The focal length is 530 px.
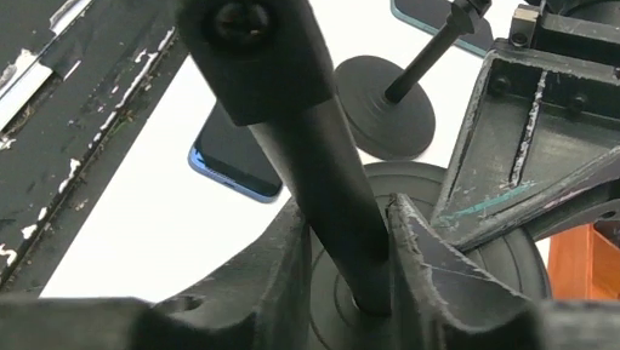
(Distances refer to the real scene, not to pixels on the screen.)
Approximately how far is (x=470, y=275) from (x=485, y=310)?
1.8 cm

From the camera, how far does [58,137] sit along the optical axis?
13.50 inches

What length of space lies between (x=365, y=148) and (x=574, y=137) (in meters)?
0.267

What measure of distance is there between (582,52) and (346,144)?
14.0 centimetres

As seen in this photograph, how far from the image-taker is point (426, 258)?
95 mm

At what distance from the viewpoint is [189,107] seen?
39.7 cm

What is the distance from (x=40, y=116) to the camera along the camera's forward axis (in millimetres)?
344

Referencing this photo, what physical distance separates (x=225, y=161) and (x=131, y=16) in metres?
0.142

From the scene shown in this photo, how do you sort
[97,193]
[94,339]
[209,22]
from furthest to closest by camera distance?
[97,193] → [209,22] → [94,339]

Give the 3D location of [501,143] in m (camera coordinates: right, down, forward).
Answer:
(0.072, -0.012, 0.190)

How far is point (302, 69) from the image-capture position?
83 mm

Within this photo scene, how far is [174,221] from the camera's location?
34.9 centimetres

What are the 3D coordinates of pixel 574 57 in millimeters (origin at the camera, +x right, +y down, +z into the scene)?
(104, -46, 196)

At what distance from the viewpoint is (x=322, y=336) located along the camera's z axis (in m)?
0.166

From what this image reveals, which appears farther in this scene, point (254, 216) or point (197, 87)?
point (197, 87)

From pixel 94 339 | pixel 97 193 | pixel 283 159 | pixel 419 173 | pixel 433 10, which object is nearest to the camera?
pixel 94 339

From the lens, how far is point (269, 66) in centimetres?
8.2

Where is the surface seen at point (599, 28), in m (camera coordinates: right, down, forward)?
(0.111, -0.056, 0.188)

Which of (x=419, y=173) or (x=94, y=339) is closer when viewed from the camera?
(x=94, y=339)

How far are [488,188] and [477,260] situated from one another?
0.028m

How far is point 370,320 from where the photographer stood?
167mm

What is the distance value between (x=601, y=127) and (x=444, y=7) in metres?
0.472

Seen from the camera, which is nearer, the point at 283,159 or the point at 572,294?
the point at 283,159
